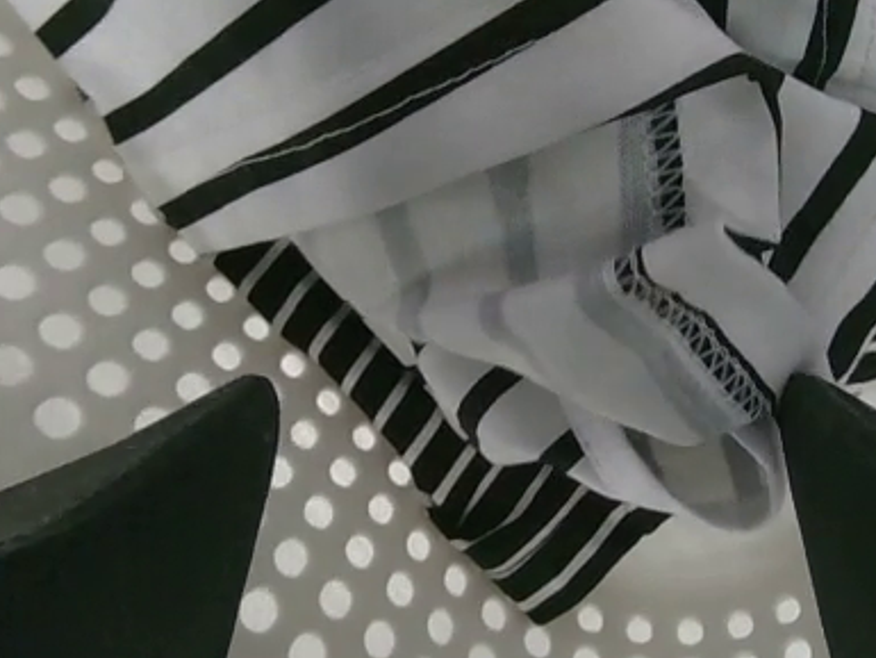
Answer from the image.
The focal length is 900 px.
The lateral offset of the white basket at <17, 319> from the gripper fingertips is 8.7 cm left.
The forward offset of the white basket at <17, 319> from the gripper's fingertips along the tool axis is 1.0 cm.
